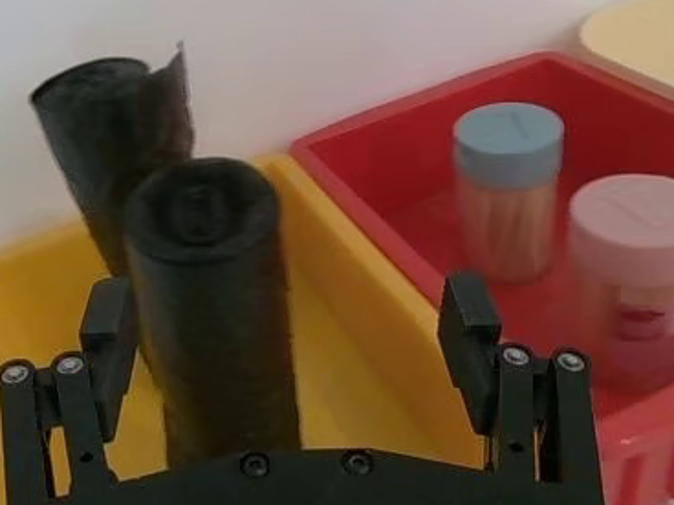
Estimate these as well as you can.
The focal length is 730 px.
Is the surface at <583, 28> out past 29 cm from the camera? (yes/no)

Yes

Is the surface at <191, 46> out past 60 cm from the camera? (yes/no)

No

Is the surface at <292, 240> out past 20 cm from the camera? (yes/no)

Yes

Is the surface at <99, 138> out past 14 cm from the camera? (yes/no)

Yes

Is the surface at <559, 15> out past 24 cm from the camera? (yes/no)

Yes

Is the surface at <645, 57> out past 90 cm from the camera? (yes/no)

No

